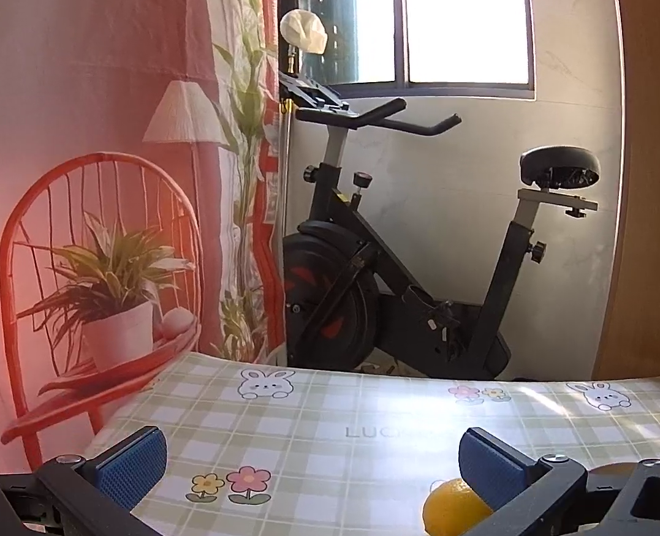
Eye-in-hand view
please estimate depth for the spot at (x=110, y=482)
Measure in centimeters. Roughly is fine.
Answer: about 9 centimeters
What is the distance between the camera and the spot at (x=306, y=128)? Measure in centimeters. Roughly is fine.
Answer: about 160 centimeters
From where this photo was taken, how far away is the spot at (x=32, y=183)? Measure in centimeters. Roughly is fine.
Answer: about 50 centimeters
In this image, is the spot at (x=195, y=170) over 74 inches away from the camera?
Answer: no
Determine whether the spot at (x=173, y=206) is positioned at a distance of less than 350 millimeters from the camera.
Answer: no
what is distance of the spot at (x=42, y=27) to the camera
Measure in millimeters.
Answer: about 474 millimeters
